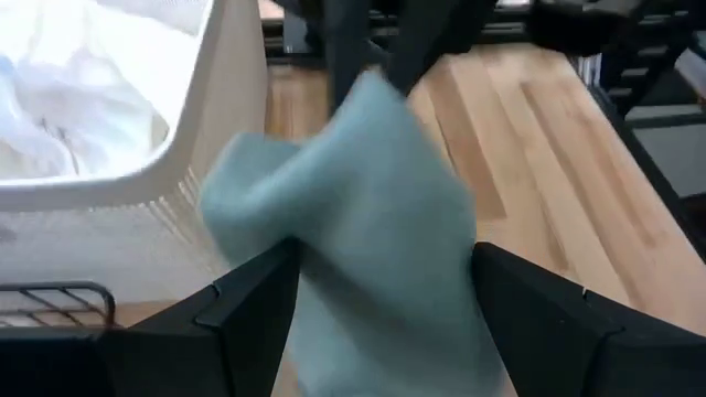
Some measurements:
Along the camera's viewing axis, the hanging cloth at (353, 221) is 10 centimetres out.
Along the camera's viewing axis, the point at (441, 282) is 10 centimetres out.
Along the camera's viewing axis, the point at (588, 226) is 39 centimetres out.
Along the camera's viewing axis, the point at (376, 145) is 9 centimetres out.
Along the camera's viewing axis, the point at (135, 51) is 32 centimetres out.
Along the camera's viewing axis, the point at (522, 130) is 47 centimetres out.
